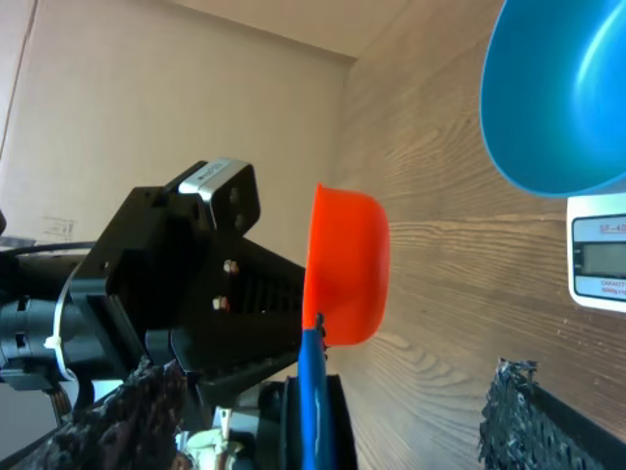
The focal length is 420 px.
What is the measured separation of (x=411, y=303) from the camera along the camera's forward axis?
55.2 centimetres

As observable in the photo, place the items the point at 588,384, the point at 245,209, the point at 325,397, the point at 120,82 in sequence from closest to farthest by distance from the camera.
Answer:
the point at 325,397 → the point at 245,209 → the point at 588,384 → the point at 120,82

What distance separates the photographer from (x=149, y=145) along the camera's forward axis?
2.927 feet

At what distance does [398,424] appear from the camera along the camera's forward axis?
0.547 metres

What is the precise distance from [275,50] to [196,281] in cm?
86.2

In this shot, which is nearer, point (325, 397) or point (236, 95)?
point (325, 397)

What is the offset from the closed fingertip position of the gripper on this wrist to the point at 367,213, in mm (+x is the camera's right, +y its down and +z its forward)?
(14, -42, 57)

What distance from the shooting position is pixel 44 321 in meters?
0.169

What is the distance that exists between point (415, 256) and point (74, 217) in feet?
2.261

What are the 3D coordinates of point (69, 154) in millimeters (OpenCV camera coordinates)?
(-478, -158, 861)

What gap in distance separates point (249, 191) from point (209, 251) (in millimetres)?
55

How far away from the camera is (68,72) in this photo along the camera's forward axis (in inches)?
33.44

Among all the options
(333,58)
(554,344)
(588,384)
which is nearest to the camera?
(588,384)

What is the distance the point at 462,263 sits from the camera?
0.455 metres

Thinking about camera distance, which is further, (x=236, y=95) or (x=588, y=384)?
(x=236, y=95)

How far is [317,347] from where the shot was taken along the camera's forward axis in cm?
9.8

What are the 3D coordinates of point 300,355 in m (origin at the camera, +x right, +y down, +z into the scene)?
(-0.003, 0.027, 0.097)

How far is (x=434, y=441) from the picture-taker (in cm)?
46.0

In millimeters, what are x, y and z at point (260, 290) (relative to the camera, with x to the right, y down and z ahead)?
(-23, 24, 189)

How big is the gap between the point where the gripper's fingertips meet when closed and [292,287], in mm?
97

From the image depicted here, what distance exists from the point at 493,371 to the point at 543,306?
0.087 meters

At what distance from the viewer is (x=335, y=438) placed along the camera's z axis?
7.8 cm

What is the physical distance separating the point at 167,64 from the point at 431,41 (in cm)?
55.4

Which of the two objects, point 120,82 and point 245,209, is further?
point 120,82

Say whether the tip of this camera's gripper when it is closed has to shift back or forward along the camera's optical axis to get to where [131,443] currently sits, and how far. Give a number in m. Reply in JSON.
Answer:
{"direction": "back", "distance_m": 0.020}

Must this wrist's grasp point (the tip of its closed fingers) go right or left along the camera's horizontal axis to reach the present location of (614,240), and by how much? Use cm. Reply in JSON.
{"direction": "right", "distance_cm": 19.0}

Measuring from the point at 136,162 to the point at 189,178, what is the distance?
2.478ft
